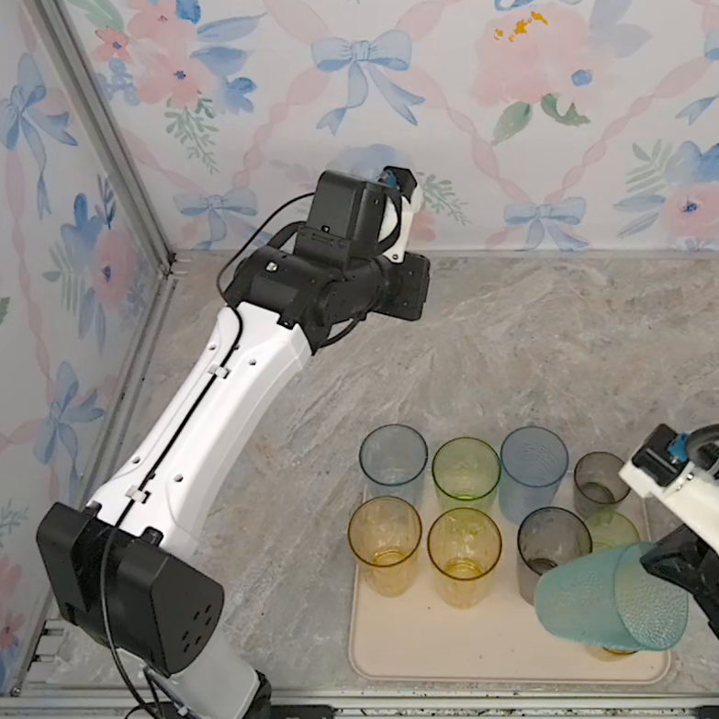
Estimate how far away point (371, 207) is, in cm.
59.5
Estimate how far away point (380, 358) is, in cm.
110.2
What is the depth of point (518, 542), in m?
0.763
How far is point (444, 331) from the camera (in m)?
1.146
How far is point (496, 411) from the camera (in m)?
1.043
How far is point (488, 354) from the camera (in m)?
1.111
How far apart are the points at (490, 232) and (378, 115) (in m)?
0.305
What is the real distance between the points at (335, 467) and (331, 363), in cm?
18.9
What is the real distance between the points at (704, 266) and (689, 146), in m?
0.233
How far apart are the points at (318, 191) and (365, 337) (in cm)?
56.8
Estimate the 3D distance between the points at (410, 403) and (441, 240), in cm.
36.1
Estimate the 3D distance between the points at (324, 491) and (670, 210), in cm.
76.3
